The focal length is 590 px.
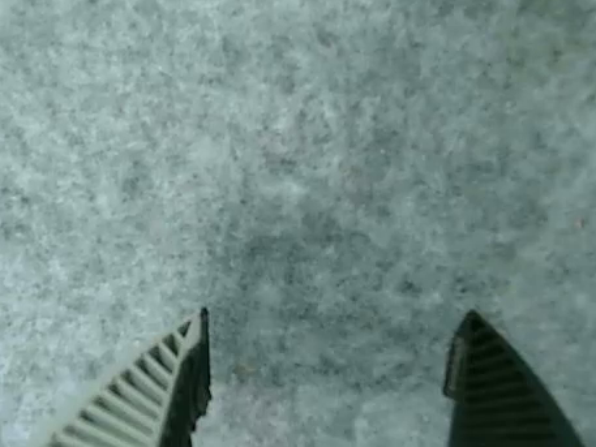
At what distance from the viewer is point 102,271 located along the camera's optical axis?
0.398 ft

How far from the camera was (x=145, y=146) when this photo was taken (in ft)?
0.391

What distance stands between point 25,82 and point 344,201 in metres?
0.069

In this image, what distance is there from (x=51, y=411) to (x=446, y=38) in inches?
4.40

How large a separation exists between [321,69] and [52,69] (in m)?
0.054

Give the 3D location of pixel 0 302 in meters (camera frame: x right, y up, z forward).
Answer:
(-0.064, -0.017, 0.124)

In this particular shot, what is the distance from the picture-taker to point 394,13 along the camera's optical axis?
116 mm

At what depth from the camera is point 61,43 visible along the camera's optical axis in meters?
0.118

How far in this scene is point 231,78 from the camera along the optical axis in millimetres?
118

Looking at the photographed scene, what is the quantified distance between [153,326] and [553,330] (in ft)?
0.269

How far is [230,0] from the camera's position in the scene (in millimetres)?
116

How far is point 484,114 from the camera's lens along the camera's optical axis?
117 mm

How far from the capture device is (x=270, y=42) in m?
0.117

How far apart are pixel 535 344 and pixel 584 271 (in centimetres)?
1.7

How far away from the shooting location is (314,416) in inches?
4.82

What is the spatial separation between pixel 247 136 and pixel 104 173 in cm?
3.0

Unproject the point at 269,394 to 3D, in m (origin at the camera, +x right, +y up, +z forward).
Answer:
(-0.006, -0.036, 0.122)

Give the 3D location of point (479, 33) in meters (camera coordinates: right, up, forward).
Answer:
(0.034, 0.036, 0.116)
